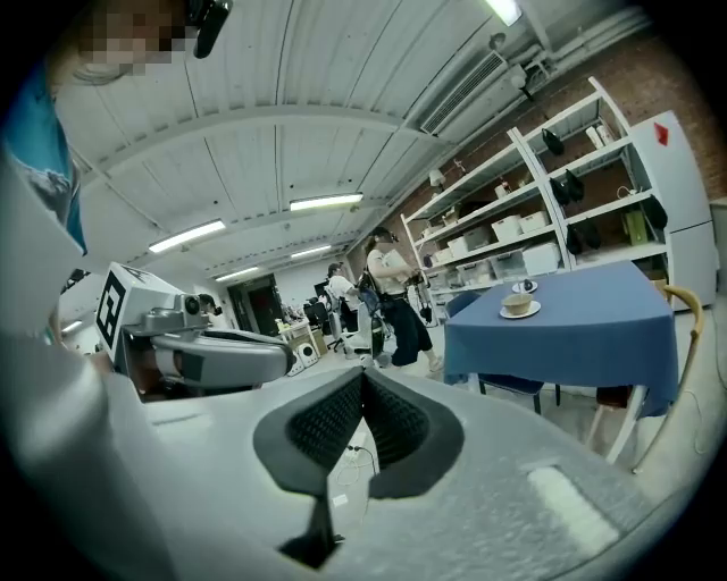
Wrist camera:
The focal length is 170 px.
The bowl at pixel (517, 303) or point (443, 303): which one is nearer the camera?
The bowl at pixel (517, 303), by the look of it.
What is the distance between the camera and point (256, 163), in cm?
Its depth is about 156.6cm.
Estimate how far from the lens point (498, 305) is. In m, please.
Point (498, 305) sits about 0.638m away.
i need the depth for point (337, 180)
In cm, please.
Around 254.7cm.
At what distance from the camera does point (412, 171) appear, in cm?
Roughly 284.0cm from the viewpoint.
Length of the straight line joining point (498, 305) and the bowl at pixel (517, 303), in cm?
Estimated: 14.4cm.
